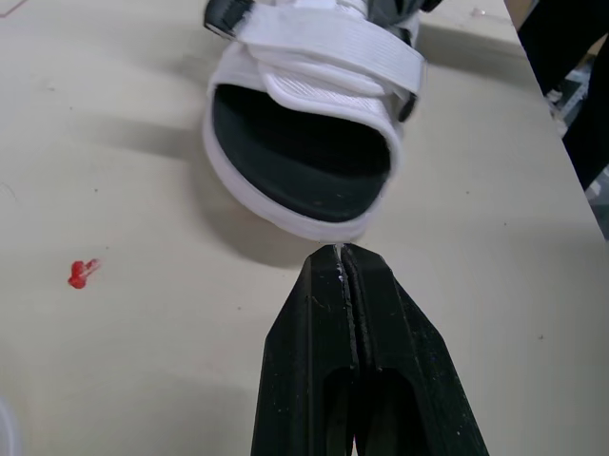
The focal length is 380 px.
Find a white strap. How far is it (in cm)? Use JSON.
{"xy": [333, 37], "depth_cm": 16.0}
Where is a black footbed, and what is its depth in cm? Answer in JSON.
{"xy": [320, 165], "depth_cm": 17.3}
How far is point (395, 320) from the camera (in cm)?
6.6
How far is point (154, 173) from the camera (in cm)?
18.9
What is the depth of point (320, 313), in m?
0.07
